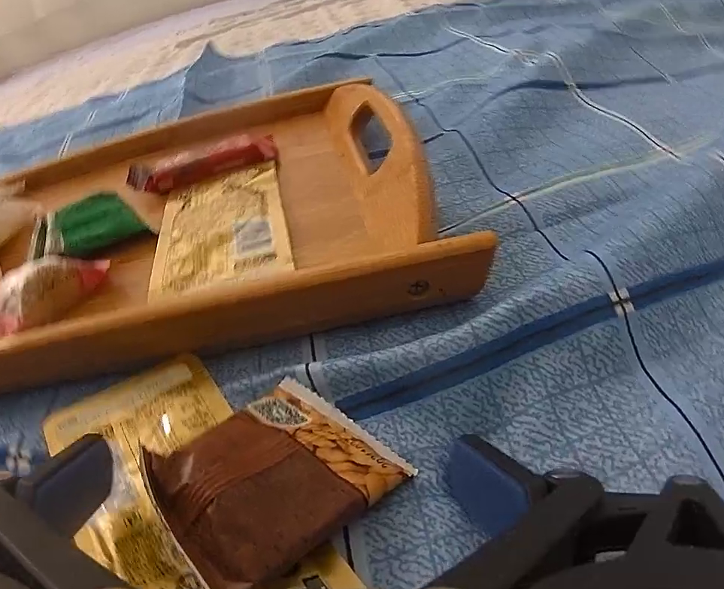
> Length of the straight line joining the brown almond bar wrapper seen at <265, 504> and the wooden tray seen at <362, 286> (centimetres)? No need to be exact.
Roughly 9 centimetres.
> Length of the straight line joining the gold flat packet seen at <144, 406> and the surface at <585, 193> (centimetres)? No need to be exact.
Roughly 21 centimetres.
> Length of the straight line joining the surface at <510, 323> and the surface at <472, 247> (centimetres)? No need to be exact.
Roughly 4 centimetres.
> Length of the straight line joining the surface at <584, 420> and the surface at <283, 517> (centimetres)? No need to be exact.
Roughly 9 centimetres.
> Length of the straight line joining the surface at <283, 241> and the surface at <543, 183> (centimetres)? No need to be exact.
Roughly 13 centimetres.
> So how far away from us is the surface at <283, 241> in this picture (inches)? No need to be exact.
Roughly 10 inches.
